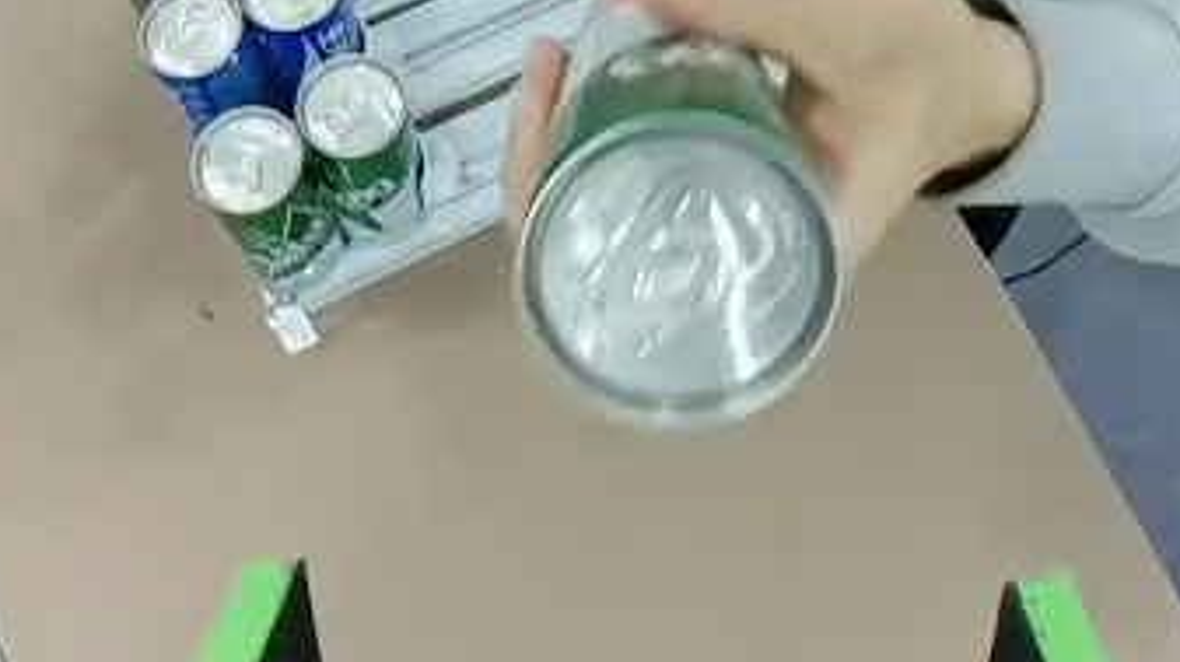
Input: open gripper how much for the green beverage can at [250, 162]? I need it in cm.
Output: It measures about 4.7 centimeters.
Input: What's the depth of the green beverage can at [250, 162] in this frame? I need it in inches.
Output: Depth: 21.9 inches.
